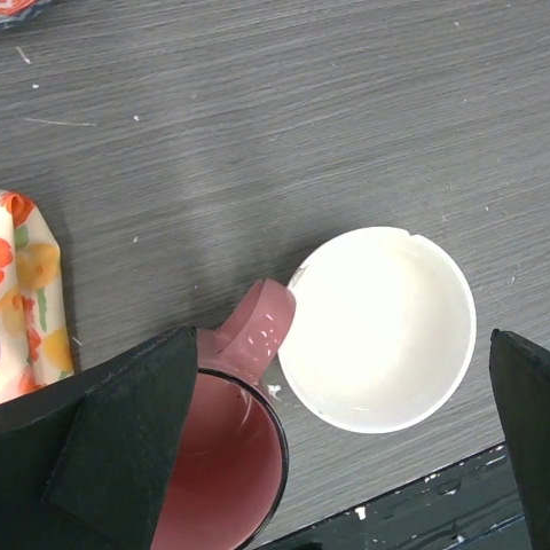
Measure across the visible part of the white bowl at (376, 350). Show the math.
Physical size ≈ 11.4 cm
Edge pixels: (365, 432), (393, 228)
Size in the image = √((393 - 365)² + (432 - 228)²) = 206 px
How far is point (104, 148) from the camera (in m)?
0.291
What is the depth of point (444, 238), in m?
0.349
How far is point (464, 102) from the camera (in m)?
0.348
